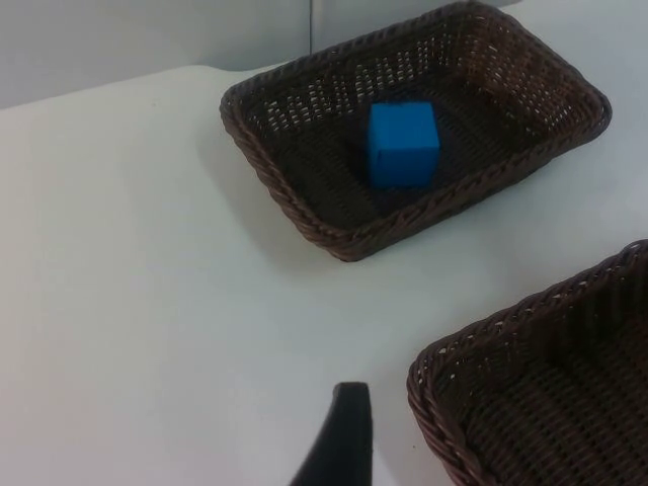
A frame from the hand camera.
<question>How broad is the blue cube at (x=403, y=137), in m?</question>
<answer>0.056 metres.</answer>
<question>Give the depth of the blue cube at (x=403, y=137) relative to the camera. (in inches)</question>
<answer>19.5 inches.</answer>
